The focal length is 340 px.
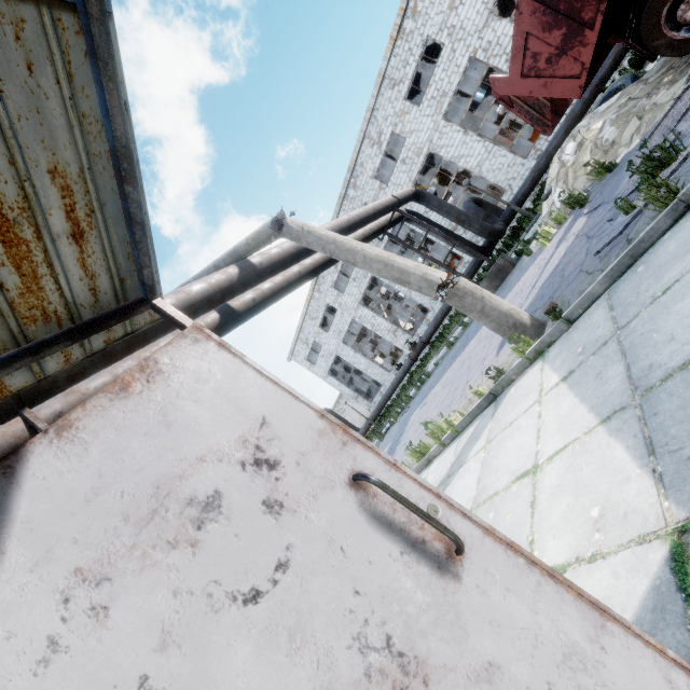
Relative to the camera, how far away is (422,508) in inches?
47.6

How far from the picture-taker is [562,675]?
1.01m

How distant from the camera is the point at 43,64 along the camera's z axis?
1.34 meters

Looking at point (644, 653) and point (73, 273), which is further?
point (73, 273)

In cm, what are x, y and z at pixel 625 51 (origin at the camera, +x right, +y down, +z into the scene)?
(995, -1041, 1222)

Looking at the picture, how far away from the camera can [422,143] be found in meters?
20.5

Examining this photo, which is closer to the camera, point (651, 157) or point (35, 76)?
point (35, 76)

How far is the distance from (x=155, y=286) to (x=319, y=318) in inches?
1136

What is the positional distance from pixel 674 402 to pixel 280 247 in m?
7.16

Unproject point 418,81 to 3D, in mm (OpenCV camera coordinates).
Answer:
(5204, -18576, 24312)

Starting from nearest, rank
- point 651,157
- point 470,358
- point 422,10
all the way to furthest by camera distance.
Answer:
point 651,157 < point 470,358 < point 422,10

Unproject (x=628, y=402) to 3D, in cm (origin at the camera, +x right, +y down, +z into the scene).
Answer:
(198, 40, 242)

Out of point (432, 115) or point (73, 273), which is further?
point (432, 115)

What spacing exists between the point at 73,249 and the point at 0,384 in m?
0.74

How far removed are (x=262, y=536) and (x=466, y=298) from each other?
469 centimetres

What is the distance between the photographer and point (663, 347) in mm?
2416

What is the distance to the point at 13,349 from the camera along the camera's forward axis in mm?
1651

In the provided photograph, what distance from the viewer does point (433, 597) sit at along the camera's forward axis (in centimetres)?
105

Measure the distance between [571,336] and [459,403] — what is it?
348 centimetres

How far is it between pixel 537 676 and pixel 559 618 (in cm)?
19

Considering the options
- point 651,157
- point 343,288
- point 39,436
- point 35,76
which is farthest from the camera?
point 343,288

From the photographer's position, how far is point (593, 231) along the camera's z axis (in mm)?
5715

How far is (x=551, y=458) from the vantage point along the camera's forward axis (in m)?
2.87
